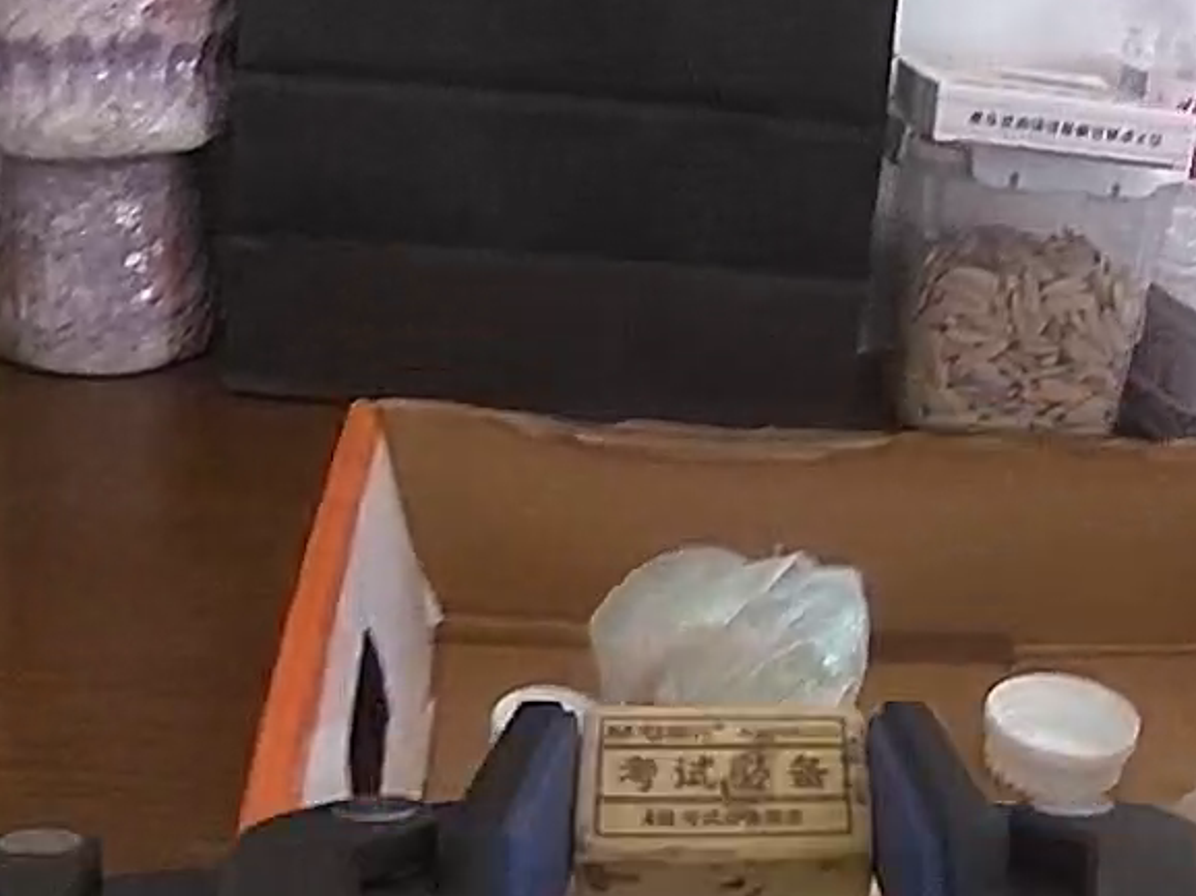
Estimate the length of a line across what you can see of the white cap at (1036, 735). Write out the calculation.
Physical span ≈ 4.0 cm
Edge pixels: (983, 717), (1126, 765)
Apparent span = sqrt((1126 - 983)^2 + (765 - 717)^2) = 151 px
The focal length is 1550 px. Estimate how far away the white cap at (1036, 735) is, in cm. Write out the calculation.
Distance from the camera = focal length * physical span / apparent span = 1550 * 4.0 / 151 = 41.1 cm
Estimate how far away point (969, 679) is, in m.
0.442
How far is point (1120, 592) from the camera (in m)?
0.459
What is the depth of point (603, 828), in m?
0.137
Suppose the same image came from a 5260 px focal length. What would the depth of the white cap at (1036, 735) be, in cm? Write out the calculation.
Distance from the camera = focal length * physical span / apparent span = 5260 * 4.0 / 151 = 139.3 cm
